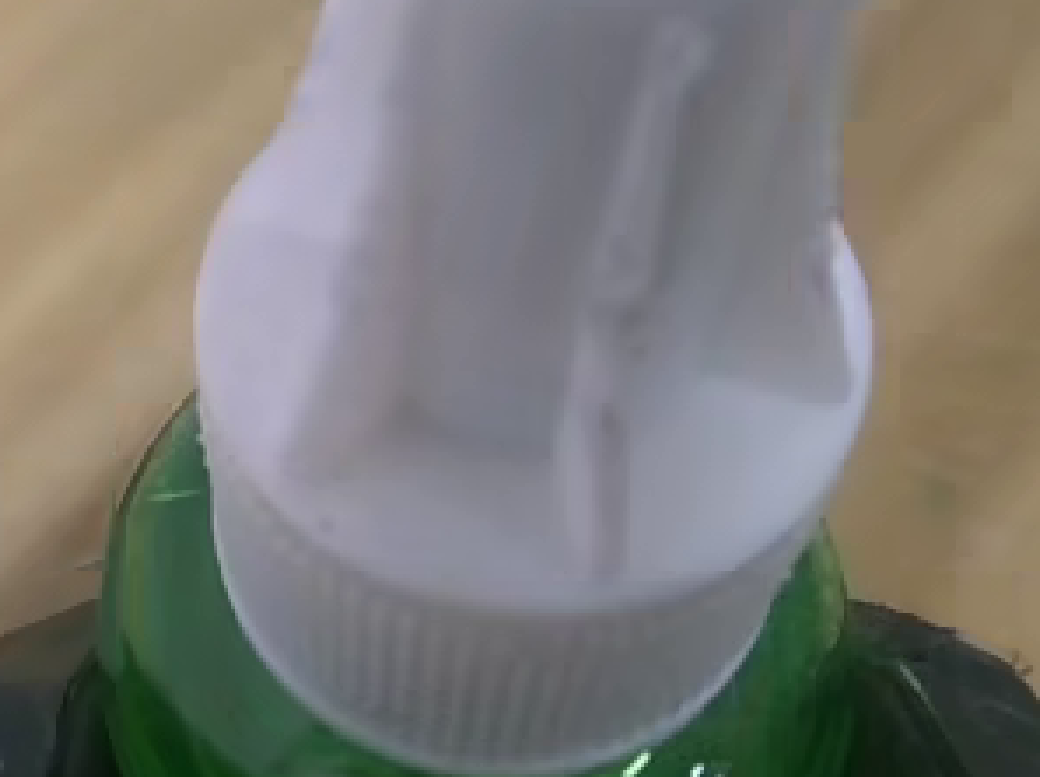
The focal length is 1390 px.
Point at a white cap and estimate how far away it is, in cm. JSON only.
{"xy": [530, 330], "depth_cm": 5.4}
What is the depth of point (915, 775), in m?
0.071
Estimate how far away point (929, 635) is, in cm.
8.1
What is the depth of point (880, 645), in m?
0.080
